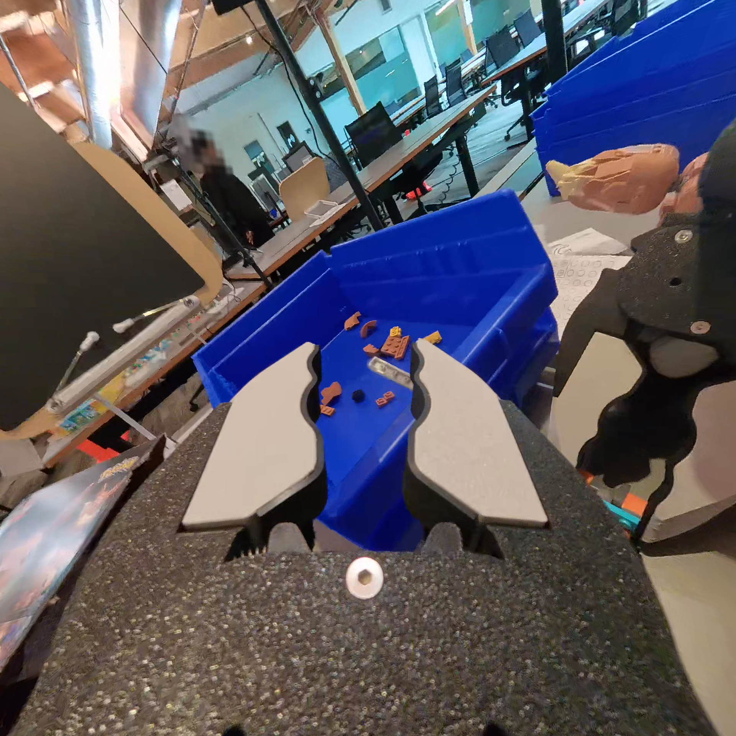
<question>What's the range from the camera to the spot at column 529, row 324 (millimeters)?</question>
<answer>198 mm</answer>
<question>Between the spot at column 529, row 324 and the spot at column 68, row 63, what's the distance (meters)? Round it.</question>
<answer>6.25 m</answer>
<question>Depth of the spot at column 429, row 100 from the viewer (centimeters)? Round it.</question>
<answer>438 cm</answer>
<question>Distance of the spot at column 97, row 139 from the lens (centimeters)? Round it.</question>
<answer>462 cm</answer>
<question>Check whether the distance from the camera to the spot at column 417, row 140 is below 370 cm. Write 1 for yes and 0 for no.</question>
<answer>1</answer>
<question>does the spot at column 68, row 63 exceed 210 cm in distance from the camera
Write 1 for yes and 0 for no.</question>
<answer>1</answer>
